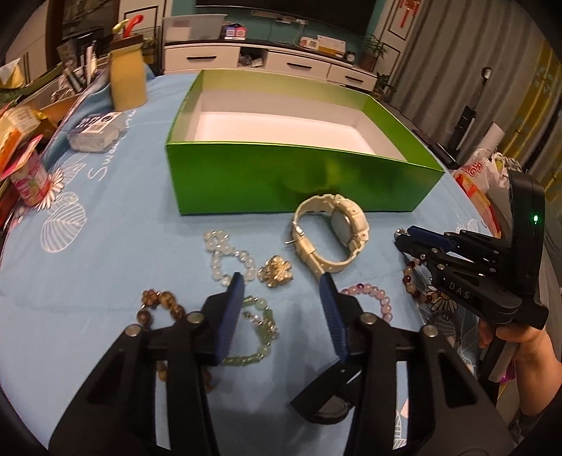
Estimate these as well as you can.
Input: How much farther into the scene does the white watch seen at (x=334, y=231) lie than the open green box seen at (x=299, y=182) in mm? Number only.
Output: 30
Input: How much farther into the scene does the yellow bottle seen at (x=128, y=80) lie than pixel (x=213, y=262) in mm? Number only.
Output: 79
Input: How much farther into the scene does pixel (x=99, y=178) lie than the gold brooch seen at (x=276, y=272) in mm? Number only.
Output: 25
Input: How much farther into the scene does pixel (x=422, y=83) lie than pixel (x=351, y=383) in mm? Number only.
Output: 1619
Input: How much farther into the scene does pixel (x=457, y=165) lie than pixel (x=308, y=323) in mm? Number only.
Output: 1396
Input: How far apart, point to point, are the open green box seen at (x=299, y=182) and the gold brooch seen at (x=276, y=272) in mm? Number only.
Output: 72
